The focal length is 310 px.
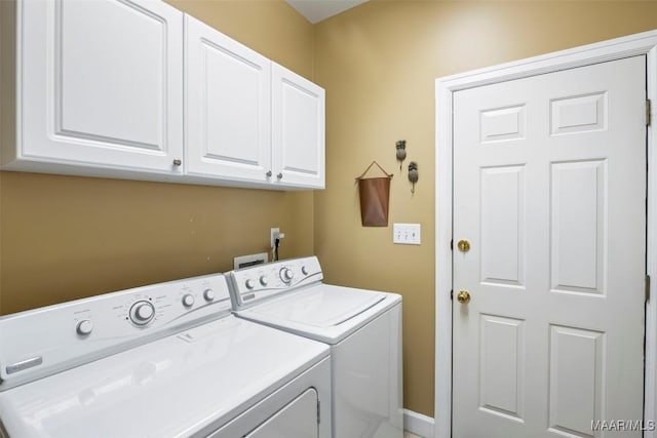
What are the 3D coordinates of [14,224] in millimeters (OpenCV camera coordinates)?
(-1068, 17, 1054)

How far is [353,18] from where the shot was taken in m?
2.22

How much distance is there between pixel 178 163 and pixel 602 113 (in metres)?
1.94

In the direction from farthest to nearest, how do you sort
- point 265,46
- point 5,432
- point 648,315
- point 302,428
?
point 265,46 > point 648,315 > point 302,428 > point 5,432

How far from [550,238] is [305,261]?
136cm

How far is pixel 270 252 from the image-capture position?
81.7 inches

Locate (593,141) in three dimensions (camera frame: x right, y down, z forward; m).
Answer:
(1.29, -0.38, 1.51)

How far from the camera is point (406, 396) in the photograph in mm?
2002

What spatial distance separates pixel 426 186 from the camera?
1.94 meters

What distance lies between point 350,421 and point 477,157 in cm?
151

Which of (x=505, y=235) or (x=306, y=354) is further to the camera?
(x=505, y=235)

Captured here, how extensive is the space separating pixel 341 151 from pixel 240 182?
39.3 inches

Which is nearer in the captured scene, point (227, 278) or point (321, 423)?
point (321, 423)

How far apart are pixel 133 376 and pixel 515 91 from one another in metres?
2.12

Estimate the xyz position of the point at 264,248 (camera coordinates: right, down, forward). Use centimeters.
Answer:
(-42, 20, 203)

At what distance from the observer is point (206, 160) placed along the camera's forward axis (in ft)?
4.19

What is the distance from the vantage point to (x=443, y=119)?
1862 millimetres

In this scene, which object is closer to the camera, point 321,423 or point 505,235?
point 321,423

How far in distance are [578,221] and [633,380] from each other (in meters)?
0.78

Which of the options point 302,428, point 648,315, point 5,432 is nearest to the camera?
point 5,432

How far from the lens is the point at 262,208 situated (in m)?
2.00

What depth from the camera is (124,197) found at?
1327 millimetres

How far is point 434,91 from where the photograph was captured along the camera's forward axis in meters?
1.90
